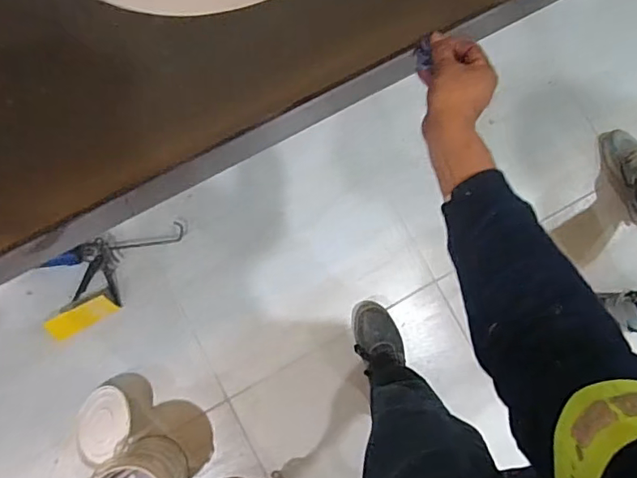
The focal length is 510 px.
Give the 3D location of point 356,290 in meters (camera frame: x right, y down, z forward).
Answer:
(0.103, 0.135, 1.374)

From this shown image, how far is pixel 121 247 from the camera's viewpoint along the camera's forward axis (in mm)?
1355

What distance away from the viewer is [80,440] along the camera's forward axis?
4.360 feet

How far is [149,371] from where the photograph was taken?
1369mm

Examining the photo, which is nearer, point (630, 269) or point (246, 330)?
point (246, 330)

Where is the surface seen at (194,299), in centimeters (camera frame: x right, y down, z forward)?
(-32.2, 15.3, 138.0)

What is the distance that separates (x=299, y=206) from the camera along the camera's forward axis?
134.2cm

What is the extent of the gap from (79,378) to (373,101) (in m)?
1.01

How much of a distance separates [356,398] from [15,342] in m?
0.87

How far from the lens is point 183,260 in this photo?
1371 millimetres

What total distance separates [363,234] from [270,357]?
40.5 centimetres

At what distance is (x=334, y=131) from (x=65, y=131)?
63.9 centimetres

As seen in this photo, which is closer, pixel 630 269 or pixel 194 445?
pixel 194 445

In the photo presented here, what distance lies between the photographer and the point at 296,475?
1.36m

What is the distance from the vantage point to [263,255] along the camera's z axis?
53.90 inches

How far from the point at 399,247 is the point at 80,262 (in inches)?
31.90

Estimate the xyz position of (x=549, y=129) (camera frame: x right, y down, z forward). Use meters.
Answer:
(0.651, -0.308, 1.391)

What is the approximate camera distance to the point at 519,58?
132.9 cm

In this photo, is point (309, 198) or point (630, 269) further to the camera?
point (630, 269)

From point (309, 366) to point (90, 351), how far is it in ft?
1.82

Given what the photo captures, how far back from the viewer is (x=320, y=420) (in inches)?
54.30
